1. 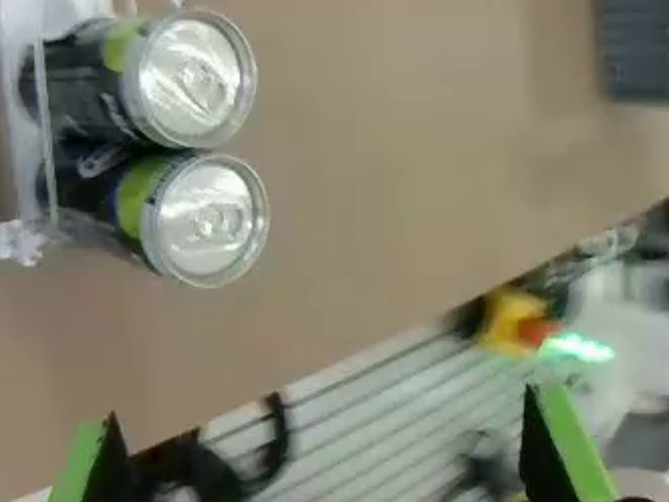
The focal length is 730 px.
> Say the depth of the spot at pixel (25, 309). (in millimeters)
about 391 mm
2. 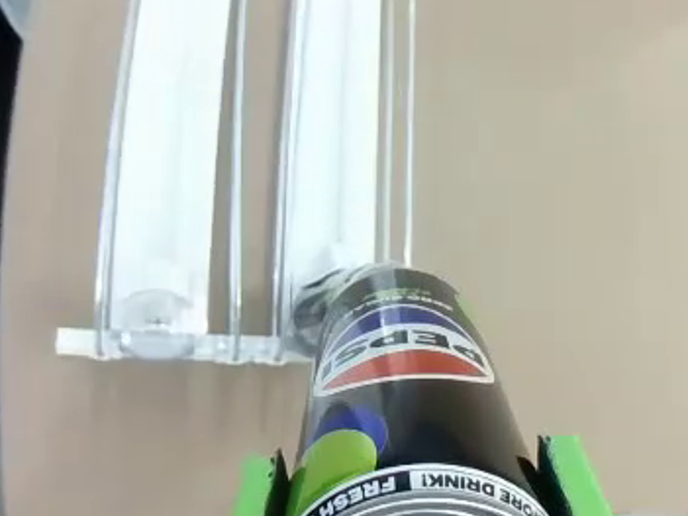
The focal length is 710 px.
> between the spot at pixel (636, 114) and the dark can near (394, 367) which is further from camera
the spot at pixel (636, 114)
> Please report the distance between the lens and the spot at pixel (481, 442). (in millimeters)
about 124 mm
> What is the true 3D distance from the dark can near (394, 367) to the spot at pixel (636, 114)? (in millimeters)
about 515 mm
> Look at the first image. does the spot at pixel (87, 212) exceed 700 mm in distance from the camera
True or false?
false
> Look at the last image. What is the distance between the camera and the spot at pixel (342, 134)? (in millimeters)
about 507 mm
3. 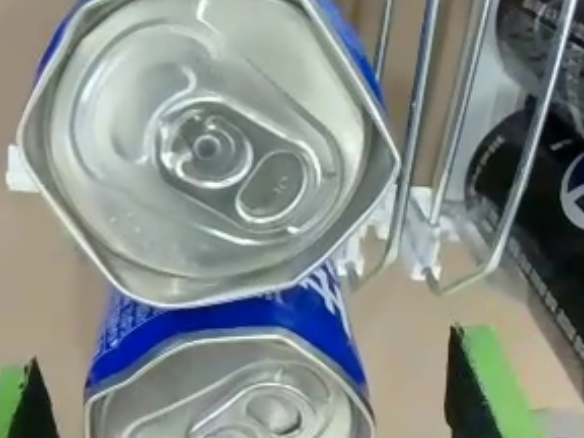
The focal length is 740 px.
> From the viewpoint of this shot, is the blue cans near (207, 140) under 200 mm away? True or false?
true
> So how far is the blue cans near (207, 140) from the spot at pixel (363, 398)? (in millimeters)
about 54 mm
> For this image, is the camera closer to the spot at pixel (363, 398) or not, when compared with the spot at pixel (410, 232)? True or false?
true
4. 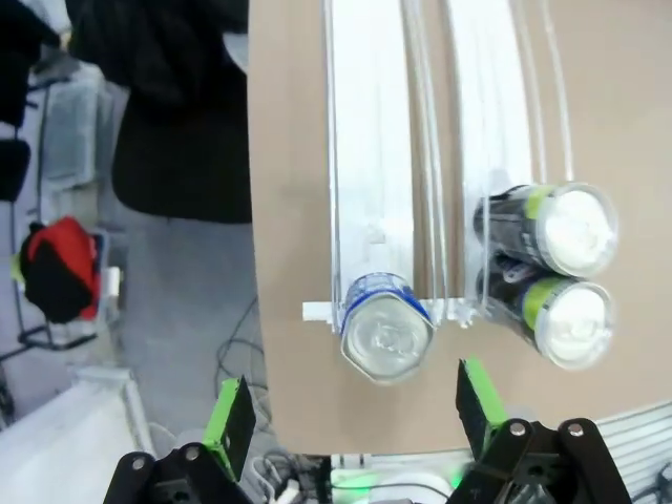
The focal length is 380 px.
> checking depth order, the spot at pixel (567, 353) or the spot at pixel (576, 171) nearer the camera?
the spot at pixel (567, 353)
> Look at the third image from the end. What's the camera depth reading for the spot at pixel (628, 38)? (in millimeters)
about 586 mm
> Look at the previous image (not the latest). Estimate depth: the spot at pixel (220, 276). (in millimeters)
about 110 mm
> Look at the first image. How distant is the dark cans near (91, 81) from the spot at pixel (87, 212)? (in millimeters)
about 65 mm
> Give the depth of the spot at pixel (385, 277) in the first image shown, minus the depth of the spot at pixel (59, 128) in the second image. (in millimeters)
113 mm
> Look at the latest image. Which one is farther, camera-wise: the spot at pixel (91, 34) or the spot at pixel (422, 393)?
the spot at pixel (91, 34)
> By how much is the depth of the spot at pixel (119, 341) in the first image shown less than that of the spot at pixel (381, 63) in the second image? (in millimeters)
91 mm
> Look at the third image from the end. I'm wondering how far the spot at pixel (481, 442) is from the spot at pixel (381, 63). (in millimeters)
about 440 mm
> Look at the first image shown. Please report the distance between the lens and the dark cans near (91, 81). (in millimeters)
about 276 mm
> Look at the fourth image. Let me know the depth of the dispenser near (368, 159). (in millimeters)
about 328 mm
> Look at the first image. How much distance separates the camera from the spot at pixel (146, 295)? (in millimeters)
about 441 mm
